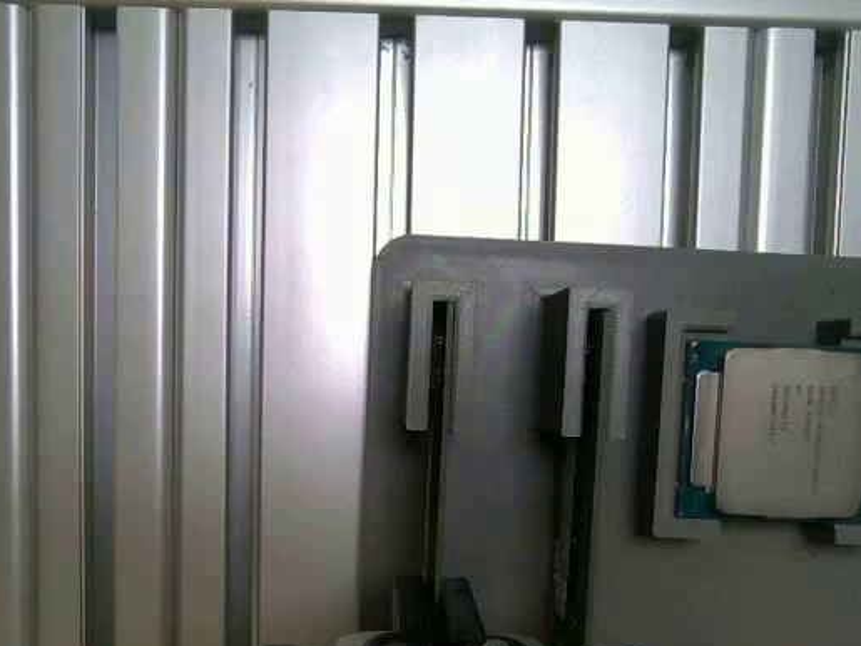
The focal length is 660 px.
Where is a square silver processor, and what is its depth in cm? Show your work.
Pixel: (793, 419)
Edges: (788, 518), (797, 348)
Apparent size = √((797 - 788)² + (518 - 348)²) = 170 px
Real size ≈ 4.2 cm
Distance from the camera = focal length × real size / apparent size = 660 × 4.2 / 170 = 16.3 cm
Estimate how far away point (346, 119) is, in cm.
17.9
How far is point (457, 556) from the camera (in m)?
0.176
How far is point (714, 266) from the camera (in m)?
0.175
